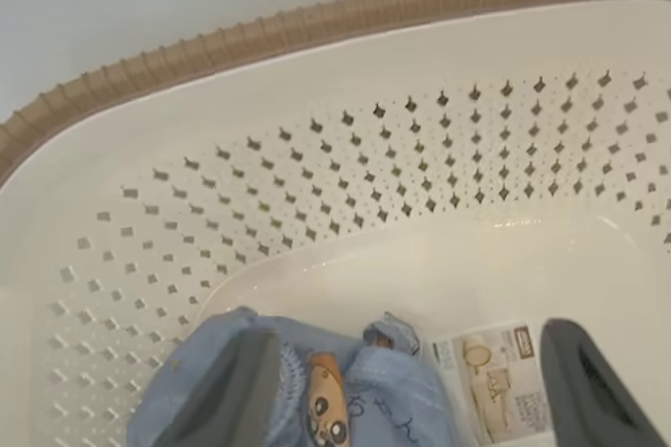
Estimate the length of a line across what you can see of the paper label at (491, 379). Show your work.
Physical span ≈ 4.9 cm
Opposite edges: (481, 330), (504, 441)
Span in pixels = √((504 − 481)² + (441 − 330)²) = 113 px
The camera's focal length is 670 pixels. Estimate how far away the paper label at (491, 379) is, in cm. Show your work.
Depth = focal length × physical span ÷ span in pixels = 670 × 4.9 ÷ 113 = 29.1 cm
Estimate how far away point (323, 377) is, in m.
0.250
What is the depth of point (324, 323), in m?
0.302
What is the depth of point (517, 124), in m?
0.262
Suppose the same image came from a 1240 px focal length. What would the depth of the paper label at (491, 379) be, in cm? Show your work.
Depth = focal length × physical span ÷ span in pixels = 1240 × 4.9 ÷ 113 = 53.8 cm
